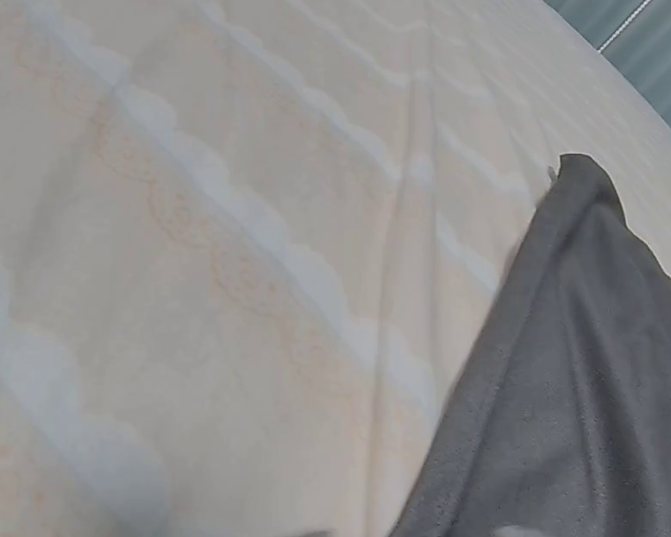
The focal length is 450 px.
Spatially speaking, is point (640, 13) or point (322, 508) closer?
point (322, 508)

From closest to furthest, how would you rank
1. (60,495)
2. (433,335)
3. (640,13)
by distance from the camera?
(60,495), (433,335), (640,13)

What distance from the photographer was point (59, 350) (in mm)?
95

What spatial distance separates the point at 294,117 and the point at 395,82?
0.093m

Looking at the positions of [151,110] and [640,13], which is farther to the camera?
[640,13]

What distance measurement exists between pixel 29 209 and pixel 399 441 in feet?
0.391

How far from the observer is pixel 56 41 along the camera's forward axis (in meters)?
0.151

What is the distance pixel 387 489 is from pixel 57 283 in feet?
0.324

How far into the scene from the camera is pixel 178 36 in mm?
186

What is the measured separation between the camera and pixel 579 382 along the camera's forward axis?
0.512ft

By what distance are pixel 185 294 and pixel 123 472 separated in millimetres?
48

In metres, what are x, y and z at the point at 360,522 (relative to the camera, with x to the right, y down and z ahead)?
(0.005, 0.064, 0.102)

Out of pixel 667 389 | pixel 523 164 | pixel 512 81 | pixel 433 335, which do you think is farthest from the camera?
pixel 512 81

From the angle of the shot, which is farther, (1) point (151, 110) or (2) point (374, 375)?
(1) point (151, 110)

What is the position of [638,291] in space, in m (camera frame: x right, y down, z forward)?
(0.174, 0.010, 0.222)

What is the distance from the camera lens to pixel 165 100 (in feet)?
0.520

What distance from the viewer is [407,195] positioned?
7.25 inches

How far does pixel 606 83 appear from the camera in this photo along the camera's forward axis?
70.2cm

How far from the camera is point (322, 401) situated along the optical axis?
118 mm

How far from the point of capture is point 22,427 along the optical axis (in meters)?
0.082

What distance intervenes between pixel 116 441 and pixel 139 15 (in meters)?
0.180

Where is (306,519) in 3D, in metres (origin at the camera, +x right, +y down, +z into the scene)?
(-0.008, 0.059, 0.097)

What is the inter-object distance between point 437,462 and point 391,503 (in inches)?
0.70
